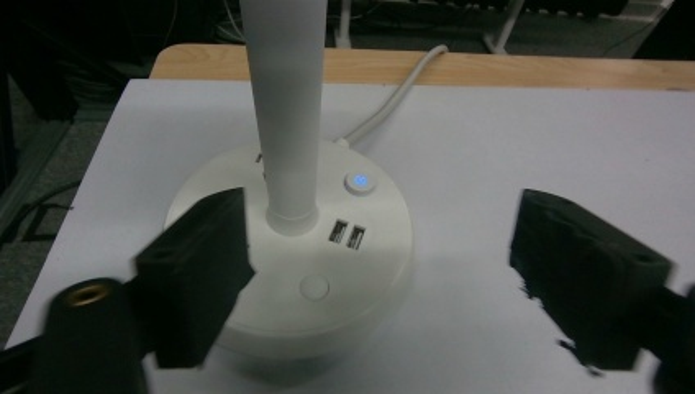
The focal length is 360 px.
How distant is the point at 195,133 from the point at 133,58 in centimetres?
124.9

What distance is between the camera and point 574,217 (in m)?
0.08

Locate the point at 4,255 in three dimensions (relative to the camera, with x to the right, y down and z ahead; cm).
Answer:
(-85.5, 14.4, 88.0)

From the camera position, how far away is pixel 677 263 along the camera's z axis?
0.698 ft

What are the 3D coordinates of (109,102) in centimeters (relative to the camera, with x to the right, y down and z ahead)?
(-83.2, -33.0, 123.1)

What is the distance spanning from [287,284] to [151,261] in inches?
3.46

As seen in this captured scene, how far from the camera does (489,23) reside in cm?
187.1

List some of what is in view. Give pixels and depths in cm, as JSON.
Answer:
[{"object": "lamp", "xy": [290, 247], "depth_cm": 16.0}, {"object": "white stem", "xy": [282, 107], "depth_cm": 11.4}]

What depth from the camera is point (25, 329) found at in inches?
6.14

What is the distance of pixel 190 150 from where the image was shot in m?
0.23

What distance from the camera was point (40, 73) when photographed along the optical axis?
1.07 m

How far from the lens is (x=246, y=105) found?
269 millimetres

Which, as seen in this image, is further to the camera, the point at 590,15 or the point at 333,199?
the point at 590,15

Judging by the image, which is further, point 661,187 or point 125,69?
point 125,69

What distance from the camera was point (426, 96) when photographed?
300 millimetres

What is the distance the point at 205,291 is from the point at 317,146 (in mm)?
75

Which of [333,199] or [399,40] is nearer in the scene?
[333,199]

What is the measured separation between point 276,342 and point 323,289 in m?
0.03
